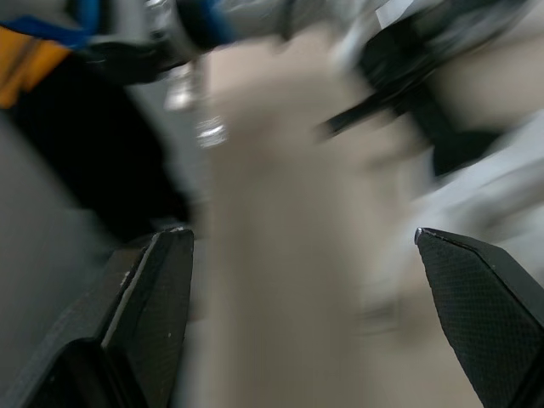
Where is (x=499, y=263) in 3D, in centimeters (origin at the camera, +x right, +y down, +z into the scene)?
(4.9, 1.3, 7.2)

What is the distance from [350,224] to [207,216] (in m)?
0.104

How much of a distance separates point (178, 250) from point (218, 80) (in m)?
0.315

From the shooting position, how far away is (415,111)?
213 millimetres

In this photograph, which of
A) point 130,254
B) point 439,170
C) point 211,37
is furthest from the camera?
point 211,37

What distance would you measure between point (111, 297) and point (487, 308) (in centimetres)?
7.6

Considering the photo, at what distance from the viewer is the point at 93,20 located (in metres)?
0.242

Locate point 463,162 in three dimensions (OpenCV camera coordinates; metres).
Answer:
(0.109, -0.024, 0.188)

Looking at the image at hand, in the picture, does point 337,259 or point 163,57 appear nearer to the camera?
point 337,259

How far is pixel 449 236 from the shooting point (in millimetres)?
88

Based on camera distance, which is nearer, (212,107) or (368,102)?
(368,102)

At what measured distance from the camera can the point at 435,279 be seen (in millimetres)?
93

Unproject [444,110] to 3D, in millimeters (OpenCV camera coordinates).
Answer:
(106, -58, 204)

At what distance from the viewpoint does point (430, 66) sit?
0.675 ft

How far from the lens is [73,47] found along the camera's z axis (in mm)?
249

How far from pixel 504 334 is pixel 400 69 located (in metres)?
0.181

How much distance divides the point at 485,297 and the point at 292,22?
9.47 inches

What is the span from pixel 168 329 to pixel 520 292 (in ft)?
0.239

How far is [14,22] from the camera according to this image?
0.224m

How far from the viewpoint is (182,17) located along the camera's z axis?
0.817 ft

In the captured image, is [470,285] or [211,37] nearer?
[470,285]

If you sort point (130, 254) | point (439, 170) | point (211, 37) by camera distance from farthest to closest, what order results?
point (211, 37), point (439, 170), point (130, 254)

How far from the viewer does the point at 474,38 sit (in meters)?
0.209
